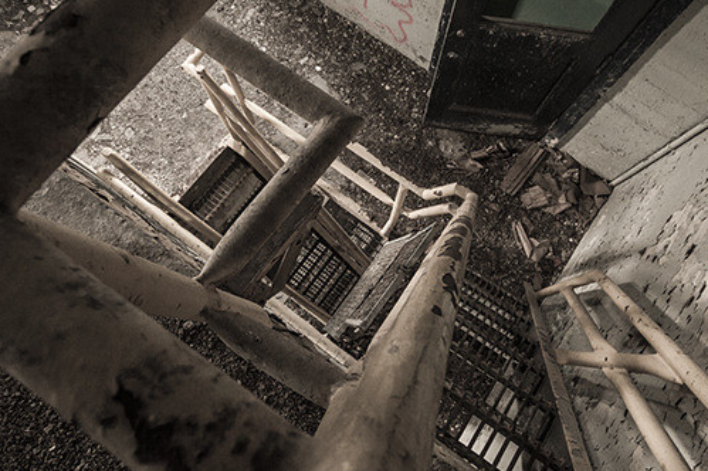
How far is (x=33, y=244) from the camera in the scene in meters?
0.58

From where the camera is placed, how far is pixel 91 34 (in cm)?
59

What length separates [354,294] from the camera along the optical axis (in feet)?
10.4

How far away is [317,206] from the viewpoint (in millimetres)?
1999

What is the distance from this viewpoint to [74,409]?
1.68 feet

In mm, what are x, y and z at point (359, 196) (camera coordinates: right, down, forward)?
(58, -369, 4222)

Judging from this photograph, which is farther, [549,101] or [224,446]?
[549,101]

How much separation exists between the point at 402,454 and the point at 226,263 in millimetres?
766

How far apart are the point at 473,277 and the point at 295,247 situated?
1.55 metres

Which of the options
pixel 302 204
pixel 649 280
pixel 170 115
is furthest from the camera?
pixel 170 115

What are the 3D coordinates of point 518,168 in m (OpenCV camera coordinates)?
(1.48, -0.62, 4.11)

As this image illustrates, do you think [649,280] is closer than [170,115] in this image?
Yes

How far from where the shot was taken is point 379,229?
3.77m

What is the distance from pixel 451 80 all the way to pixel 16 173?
3.19m

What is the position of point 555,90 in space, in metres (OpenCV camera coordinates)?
(1.48, -1.07, 3.29)

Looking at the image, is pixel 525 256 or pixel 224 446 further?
pixel 525 256

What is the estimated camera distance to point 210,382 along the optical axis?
1.76ft

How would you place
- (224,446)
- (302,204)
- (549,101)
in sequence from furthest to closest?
(549,101) → (302,204) → (224,446)

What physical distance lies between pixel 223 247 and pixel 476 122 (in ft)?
10.4

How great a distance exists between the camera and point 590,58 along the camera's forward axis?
9.34 feet

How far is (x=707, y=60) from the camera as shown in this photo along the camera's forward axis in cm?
246

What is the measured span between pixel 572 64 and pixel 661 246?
131cm

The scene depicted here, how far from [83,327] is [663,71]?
326 cm
